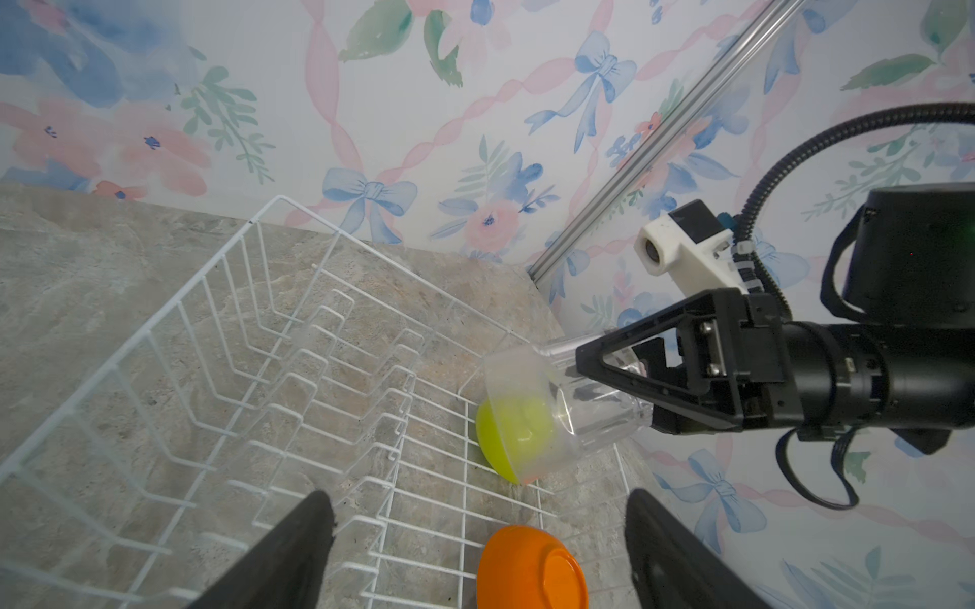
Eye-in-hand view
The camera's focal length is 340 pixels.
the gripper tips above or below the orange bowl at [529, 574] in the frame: above
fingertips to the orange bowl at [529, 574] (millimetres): right by 46, down by 238 and forward by 110
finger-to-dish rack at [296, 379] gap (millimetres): 315
